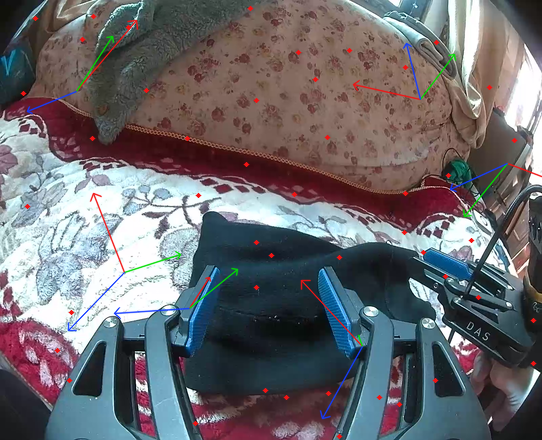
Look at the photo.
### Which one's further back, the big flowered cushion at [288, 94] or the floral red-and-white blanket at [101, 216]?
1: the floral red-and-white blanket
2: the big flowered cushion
2

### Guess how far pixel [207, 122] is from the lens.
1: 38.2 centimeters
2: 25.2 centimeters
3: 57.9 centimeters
1

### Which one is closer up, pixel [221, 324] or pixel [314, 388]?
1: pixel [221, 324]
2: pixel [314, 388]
1

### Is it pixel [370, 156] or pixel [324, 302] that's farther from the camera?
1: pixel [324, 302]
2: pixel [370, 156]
2

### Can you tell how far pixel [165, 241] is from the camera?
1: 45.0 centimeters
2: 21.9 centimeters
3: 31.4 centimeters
2

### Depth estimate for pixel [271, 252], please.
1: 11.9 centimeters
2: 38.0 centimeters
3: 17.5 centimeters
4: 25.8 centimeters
3

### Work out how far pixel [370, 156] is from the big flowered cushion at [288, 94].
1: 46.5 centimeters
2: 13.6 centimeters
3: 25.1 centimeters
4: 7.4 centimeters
3

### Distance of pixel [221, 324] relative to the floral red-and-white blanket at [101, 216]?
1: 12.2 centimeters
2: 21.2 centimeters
2

